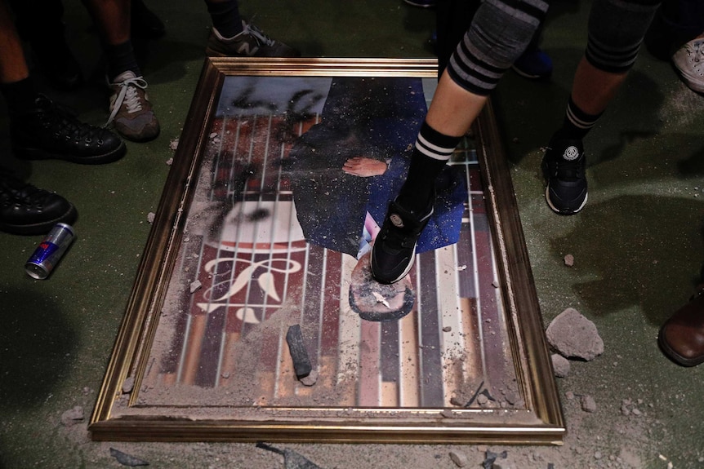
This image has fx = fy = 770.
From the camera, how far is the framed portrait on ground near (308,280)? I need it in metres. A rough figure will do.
1.48 m
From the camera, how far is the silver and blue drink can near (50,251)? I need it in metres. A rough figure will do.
1.51 m
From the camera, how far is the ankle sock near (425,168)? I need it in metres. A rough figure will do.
1.32 m
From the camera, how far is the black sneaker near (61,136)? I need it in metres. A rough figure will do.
1.68 m
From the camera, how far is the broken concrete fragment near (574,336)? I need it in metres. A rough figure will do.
1.42 m
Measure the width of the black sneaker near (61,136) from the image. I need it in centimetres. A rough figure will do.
11 cm
